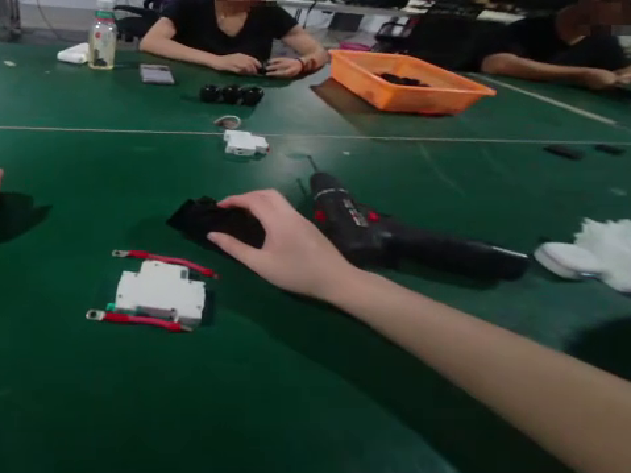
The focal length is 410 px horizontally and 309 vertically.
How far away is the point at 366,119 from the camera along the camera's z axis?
3.109 feet

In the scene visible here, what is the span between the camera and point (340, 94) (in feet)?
3.446

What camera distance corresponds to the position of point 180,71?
0.891 meters

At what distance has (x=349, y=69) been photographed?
41.85 inches

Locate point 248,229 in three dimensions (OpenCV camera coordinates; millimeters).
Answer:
(-61, -6, 413)

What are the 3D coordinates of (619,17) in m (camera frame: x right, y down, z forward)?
(1.035, -1.032, 1.713)

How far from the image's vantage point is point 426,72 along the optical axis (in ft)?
3.856

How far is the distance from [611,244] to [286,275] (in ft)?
1.469

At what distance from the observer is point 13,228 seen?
1.222 feet

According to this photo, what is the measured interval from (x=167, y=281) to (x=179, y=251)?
0.055 m

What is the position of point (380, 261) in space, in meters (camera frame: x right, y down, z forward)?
(0.058, 0.029, 0.491)

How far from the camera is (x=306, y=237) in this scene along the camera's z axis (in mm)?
411

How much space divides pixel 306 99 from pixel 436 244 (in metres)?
0.608

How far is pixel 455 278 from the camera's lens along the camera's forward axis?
528mm

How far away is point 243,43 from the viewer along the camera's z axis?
1235 mm
